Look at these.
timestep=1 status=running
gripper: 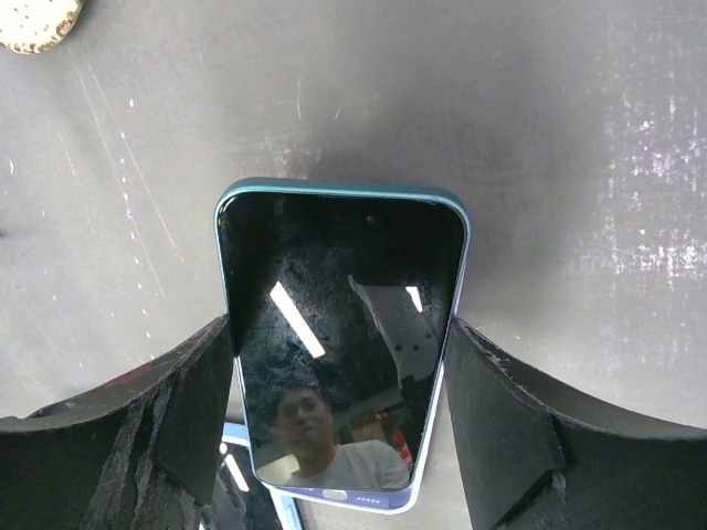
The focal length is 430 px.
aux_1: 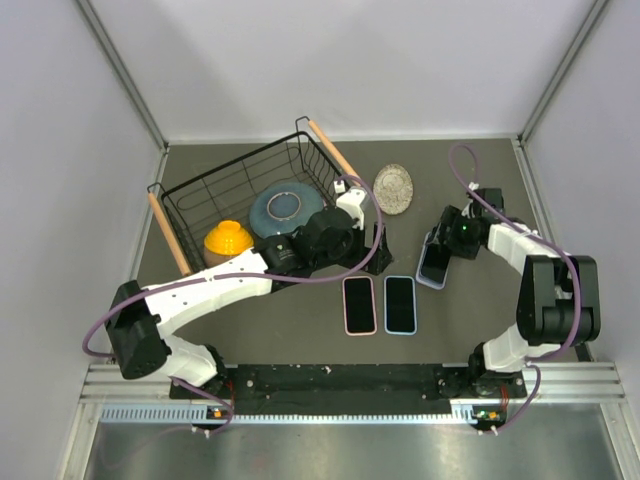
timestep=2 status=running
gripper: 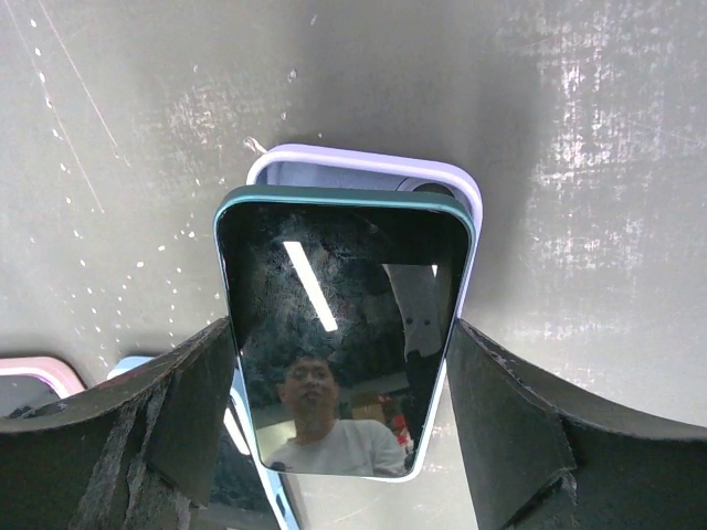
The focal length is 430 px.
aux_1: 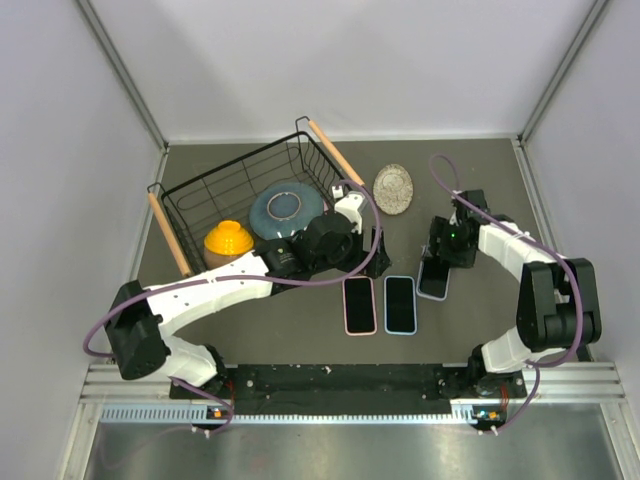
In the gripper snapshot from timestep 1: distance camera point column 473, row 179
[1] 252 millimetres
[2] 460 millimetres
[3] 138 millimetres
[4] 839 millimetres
[3]
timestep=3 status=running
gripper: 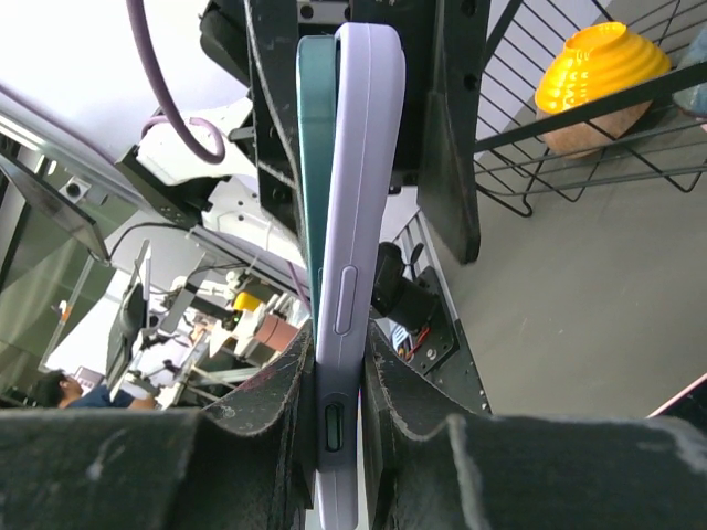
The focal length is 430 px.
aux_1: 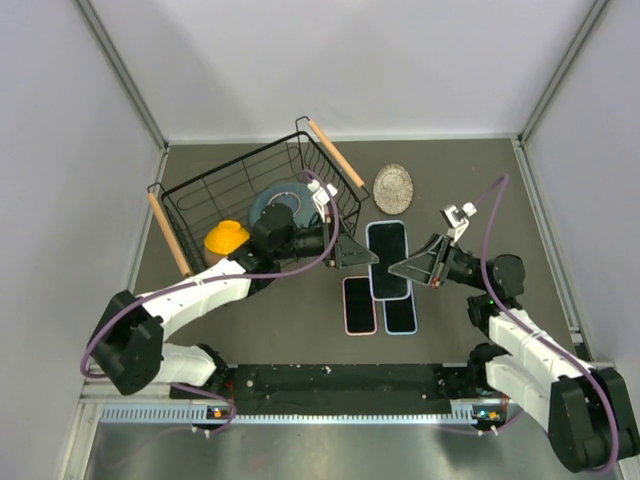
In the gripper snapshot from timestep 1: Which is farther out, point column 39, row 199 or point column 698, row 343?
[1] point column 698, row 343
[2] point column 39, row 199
[2]
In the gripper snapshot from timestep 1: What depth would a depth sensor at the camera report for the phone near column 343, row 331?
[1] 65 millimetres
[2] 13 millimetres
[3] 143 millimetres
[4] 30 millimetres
[3]
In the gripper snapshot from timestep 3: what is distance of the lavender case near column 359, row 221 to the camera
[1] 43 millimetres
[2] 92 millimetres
[2]
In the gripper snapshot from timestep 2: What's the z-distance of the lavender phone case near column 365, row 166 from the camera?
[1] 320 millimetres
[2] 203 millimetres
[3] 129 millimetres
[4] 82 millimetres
[3]
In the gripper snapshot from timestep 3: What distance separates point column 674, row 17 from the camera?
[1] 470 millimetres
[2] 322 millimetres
[1]
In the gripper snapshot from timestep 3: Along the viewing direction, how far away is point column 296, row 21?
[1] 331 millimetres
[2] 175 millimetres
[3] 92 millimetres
[2]
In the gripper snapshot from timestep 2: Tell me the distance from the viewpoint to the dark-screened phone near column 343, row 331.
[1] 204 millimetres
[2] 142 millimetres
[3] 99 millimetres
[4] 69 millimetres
[2]
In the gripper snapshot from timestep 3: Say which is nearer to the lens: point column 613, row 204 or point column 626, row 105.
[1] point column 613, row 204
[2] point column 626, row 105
[2]
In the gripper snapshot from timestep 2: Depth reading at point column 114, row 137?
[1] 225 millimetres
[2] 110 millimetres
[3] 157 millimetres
[3]
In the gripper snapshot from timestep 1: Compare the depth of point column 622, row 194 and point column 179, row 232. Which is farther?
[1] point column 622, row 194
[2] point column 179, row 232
[2]
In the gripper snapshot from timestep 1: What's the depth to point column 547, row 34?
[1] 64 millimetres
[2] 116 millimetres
[2]
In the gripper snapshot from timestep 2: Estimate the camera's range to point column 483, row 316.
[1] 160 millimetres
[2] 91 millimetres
[1]
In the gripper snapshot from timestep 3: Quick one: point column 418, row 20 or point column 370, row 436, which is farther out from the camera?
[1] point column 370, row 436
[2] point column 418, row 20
[2]
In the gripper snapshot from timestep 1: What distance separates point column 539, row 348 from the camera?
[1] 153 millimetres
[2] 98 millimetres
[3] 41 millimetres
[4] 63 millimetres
[1]
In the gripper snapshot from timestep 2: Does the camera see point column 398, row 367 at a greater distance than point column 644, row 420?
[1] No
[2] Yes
[2]
